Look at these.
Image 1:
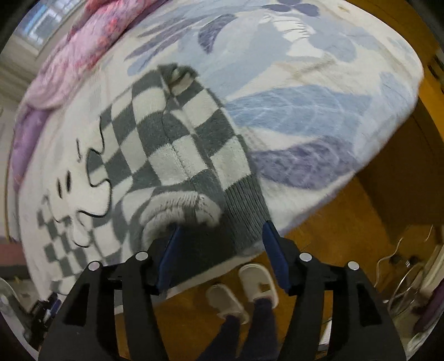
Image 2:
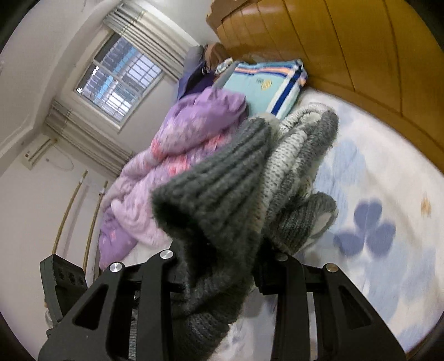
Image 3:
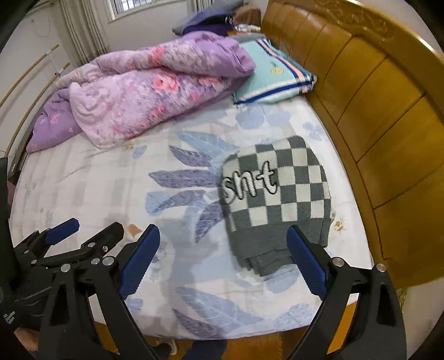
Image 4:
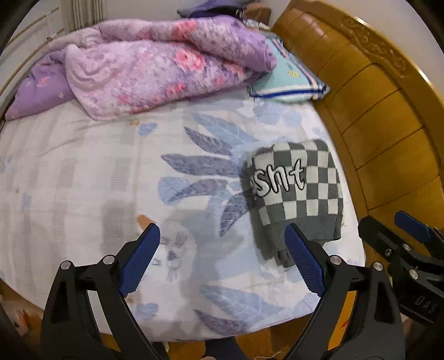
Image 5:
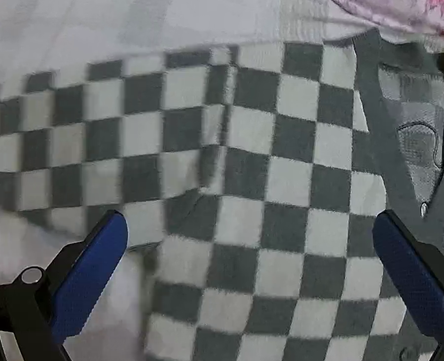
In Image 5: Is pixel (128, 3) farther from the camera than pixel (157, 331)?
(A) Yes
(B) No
A
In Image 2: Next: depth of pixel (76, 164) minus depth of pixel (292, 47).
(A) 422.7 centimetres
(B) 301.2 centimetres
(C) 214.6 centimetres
C
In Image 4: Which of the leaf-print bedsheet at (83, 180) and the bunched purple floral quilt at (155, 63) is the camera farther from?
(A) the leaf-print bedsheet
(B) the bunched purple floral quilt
B
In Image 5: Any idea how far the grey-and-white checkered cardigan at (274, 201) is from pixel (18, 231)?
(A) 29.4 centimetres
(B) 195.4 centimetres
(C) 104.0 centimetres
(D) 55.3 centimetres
A
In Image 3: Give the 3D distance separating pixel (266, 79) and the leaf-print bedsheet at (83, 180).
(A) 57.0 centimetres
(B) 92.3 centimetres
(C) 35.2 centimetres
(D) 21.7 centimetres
B
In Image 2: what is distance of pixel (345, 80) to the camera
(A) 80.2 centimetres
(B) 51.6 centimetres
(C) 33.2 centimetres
C
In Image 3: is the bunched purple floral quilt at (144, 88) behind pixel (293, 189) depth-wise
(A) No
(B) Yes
B
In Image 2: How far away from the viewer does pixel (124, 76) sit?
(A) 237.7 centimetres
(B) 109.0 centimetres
A
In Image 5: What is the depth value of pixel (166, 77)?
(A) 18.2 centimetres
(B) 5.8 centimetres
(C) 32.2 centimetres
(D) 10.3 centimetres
C
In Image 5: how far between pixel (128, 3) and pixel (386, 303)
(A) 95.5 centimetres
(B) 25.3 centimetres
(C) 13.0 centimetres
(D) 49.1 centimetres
D
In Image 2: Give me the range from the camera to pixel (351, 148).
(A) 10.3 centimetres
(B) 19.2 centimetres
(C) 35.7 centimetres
C
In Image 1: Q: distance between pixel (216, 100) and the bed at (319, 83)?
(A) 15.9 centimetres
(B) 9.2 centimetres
A
